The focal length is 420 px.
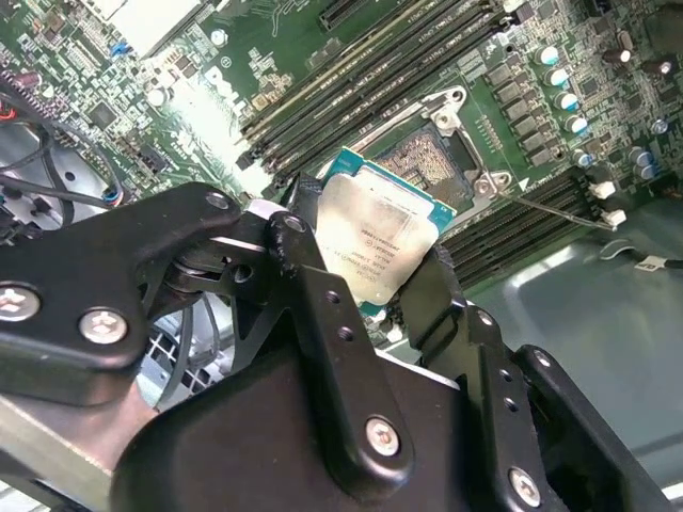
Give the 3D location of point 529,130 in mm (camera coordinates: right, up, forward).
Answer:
(103, 66, 228)

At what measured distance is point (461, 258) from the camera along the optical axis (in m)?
0.268

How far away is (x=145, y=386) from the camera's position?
0.704 ft

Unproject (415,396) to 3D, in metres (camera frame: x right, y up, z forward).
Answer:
(0.015, -0.029, 0.086)

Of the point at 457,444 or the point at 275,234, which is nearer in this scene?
the point at 457,444

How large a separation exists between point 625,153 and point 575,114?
0.040 meters

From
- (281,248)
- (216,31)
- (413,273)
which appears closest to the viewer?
(281,248)

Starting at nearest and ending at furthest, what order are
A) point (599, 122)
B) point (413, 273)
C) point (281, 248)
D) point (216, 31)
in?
point (281, 248)
point (413, 273)
point (216, 31)
point (599, 122)

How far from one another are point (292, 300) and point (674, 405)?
0.572 ft

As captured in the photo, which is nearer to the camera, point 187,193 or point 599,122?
point 187,193

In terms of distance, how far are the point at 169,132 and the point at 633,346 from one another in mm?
261

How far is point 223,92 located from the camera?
22.3cm

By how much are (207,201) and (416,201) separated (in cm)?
7.0

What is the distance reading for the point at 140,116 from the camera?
0.230 m

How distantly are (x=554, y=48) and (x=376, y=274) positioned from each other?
148 mm

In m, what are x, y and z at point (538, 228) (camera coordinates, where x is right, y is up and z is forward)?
(0.121, 0.015, 0.257)

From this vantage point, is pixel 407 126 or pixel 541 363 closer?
pixel 541 363

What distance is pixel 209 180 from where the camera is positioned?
0.247m

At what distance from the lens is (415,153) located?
0.234 metres

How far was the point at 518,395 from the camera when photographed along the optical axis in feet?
0.304

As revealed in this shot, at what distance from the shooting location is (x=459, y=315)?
12.6cm

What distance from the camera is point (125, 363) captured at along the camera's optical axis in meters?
0.061

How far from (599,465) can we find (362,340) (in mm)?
60
